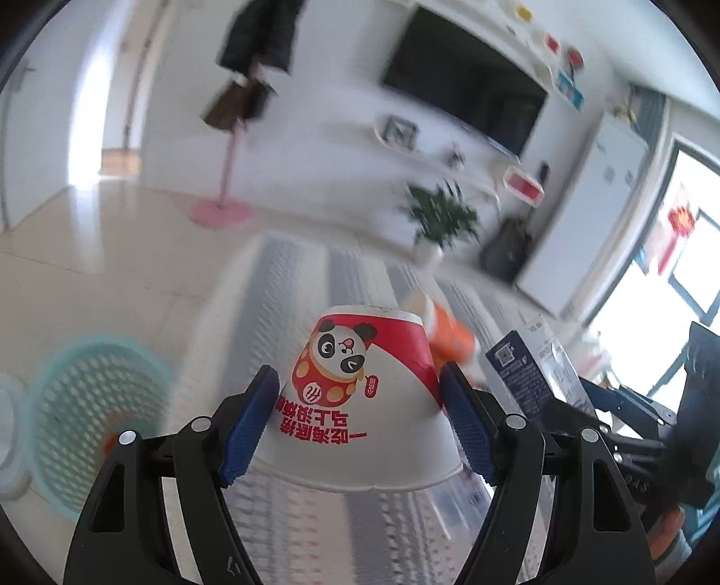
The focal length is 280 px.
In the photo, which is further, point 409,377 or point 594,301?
point 594,301

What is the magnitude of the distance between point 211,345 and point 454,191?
5.715 ft

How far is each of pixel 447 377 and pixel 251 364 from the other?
0.751 ft

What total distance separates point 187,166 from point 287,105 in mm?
702

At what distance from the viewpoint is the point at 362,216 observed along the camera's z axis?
171.9 cm

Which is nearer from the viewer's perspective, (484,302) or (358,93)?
(484,302)

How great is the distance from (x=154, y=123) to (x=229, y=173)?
2.352 ft

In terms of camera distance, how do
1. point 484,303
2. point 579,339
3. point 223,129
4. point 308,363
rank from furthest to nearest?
point 579,339
point 223,129
point 484,303
point 308,363

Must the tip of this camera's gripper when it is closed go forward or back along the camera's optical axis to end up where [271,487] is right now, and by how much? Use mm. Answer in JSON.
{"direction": "forward", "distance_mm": 46}

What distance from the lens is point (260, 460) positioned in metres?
0.083

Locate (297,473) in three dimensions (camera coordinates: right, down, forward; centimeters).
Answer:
(-2.1, 6.0, 7.9)

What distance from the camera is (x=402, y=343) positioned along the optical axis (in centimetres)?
10.3

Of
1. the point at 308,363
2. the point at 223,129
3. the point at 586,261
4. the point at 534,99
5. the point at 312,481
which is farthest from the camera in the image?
the point at 586,261

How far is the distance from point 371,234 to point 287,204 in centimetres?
57.6

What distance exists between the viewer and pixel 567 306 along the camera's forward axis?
6.278 feet

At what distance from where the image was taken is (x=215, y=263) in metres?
1.004

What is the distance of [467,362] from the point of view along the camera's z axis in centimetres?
36.1

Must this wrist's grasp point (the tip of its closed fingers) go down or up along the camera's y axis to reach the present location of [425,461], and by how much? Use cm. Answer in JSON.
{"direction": "down", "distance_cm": 2.3}

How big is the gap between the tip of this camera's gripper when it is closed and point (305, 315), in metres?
0.240

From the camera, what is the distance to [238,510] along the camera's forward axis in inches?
5.87

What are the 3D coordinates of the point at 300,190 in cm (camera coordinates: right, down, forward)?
(-35.2, -64.5, 155.2)

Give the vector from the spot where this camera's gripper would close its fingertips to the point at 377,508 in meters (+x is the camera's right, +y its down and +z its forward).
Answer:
(0.016, 0.148, 0.059)

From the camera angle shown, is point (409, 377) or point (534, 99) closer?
point (409, 377)

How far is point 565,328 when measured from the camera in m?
1.961

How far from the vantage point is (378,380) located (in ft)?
0.305

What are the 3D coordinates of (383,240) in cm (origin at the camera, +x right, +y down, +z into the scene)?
(15.6, -36.8, 177.6)

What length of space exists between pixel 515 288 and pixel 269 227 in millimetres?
1903
